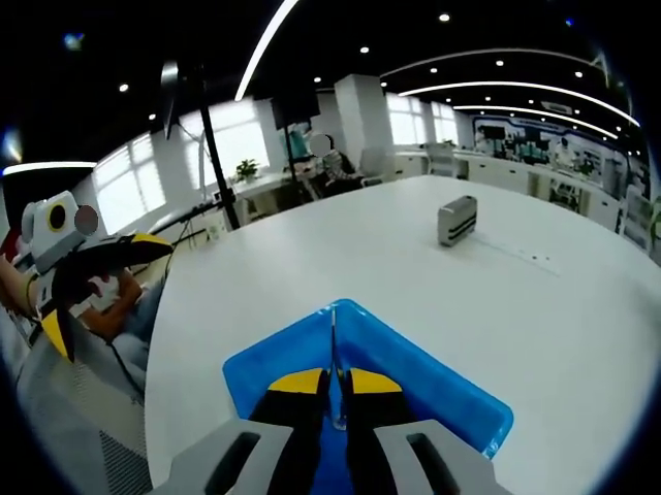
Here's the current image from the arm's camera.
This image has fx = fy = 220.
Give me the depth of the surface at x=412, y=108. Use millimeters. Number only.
4204
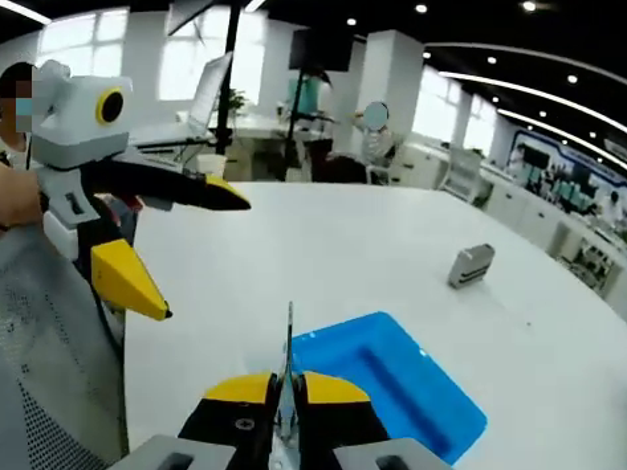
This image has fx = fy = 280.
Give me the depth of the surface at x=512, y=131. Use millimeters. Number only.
5341
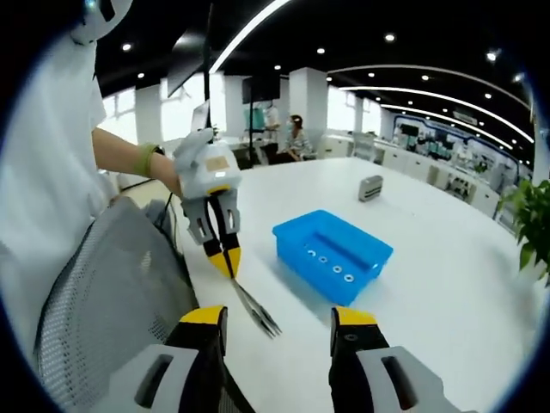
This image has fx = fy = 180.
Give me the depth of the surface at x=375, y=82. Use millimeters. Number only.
3205
